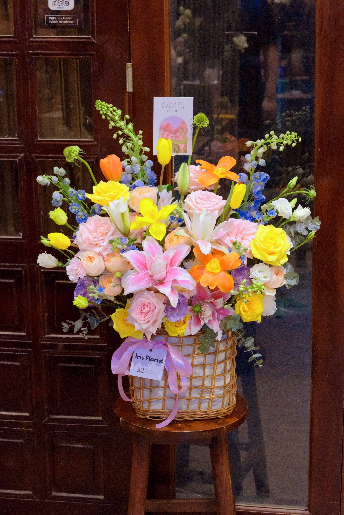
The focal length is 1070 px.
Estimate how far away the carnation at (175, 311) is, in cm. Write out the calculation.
Endpoints: (178, 293), (178, 321)
Actual size ≈ 6.7 cm
Apparent size = 321 − 293 = 28 px
Depth = focal length × actual size ÷ apparent size = 1070 × 6.7 ÷ 28 = 256.0 cm
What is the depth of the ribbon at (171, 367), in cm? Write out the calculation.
Endpoints: (113, 353), (178, 409)
Actual size ≈ 19.9 cm
Apparent size = √((178 − 113)² + (409 − 353)²) = 86 px
Depth = focal length × actual size ÷ apparent size = 1070 × 19.9 ÷ 86 = 247.6 cm
